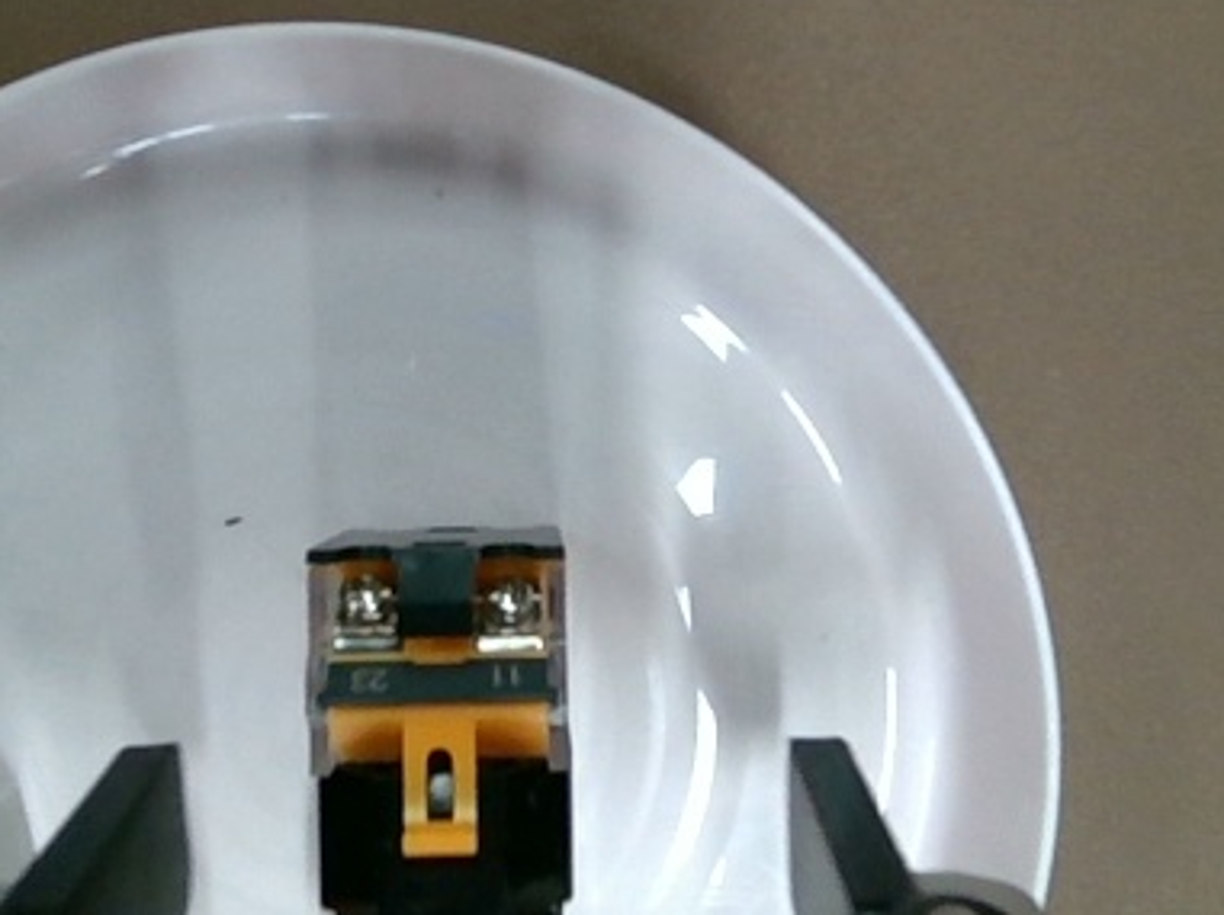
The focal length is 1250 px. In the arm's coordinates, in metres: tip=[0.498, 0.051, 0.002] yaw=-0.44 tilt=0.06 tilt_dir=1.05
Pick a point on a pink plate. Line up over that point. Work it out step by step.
Pink plate: at (814, 521)
Where the gripper would land: (484, 781)
Gap right in the image ≈ 0.044 m
Gap up in the image ≈ 0.034 m
Image right, in the arm's axes = (cos(yaw), sin(yaw)) = (cos(-0.44), sin(-0.44)) = (0.905, -0.426)
Image up, in the arm's axes = (-sin(yaw), cos(yaw)) = (0.426, 0.905)
Move = gap right × image right + gap up × image up = 0.044 × (0.905, -0.426) + 0.034 × (0.426, 0.905) = (0.054, 0.012) m
Goal = tip + move = (0.498, 0.051) + (0.054, 0.012) = (0.552, 0.063) m
Distance to move = √(0.054² + 0.012²) = 0.055 m
Already lined up (within 0.02 m)? 0.055 ≥ 0.02, so no
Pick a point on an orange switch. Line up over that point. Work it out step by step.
Orange switch: at (441, 746)
Where the gripper would land: (484, 781)
Gap right in the image ≈ -0.003 m
Gap up in the image ≈ 0.016 m
Image right, in the arm's axes = (cos(yaw), sin(yaw)) = (cos(-0.44), sin(-0.44)) = (0.905, -0.426)
Image up, in the arm's axes = (-sin(yaw), cos(yaw)) = (0.426, 0.905)
Move = gap right × image right + gap up × image up = -0.003 × (0.905, -0.426) + 0.016 × (0.426, 0.905) = (0.004, 0.016) m
Goal = tip + move = (0.498, 0.051) + (0.004, 0.016) = (0.502, 0.067) m
Distance to move = √(0.004² + 0.016²) = 0.016 m
Already lined up (within 0.02 m)? 0.016 < 0.02, so yes
